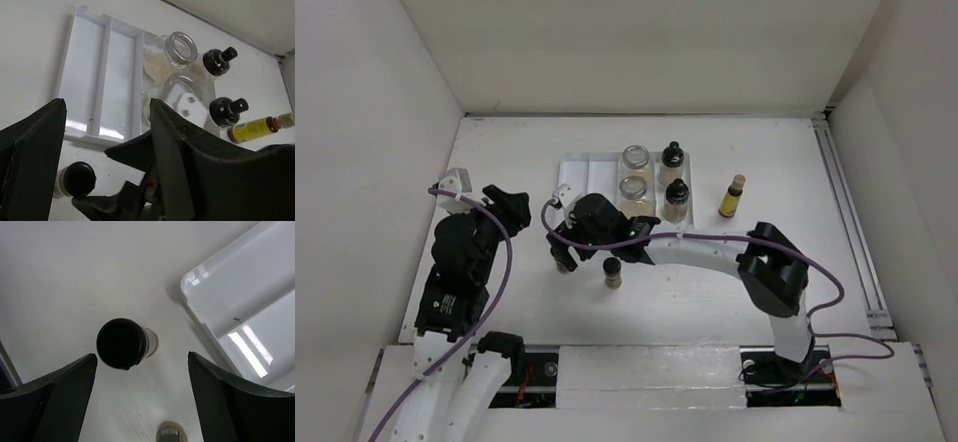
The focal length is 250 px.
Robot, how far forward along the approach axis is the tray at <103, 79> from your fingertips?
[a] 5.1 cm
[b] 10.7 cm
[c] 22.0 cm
[c]
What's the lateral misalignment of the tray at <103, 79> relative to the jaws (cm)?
2.0 cm left
